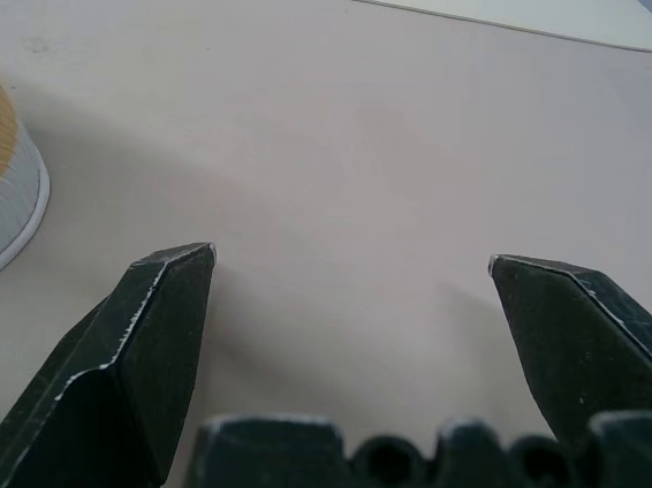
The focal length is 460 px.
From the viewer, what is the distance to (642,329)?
0.06 metres

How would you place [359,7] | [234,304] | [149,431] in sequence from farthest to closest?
[359,7] > [234,304] > [149,431]

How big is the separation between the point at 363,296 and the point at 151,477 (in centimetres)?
6.6

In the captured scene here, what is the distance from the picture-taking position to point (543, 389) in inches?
3.25

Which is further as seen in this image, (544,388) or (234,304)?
(234,304)

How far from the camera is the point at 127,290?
6.8cm

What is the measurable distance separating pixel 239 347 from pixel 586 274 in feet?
0.23

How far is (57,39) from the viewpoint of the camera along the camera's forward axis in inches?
5.91

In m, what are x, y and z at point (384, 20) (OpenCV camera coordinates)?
(0.027, -0.106, 0.211)

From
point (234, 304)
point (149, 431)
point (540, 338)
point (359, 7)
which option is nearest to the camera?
point (149, 431)

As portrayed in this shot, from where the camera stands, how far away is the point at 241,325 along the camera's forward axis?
0.346 ft

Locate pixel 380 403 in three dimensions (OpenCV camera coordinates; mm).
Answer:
(12, 35, 101)

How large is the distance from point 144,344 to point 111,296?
0.01 meters

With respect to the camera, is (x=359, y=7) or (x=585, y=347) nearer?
(x=585, y=347)

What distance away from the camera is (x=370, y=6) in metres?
0.22

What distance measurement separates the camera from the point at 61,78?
14.1cm

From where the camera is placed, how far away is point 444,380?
10.7cm

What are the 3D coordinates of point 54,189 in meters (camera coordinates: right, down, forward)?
(-0.073, -0.015, 0.120)

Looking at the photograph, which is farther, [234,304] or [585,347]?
[234,304]

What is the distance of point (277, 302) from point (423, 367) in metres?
0.04

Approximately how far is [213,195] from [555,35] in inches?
8.59

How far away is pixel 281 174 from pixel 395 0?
14.3 cm

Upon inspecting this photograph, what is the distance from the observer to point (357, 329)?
0.11 metres
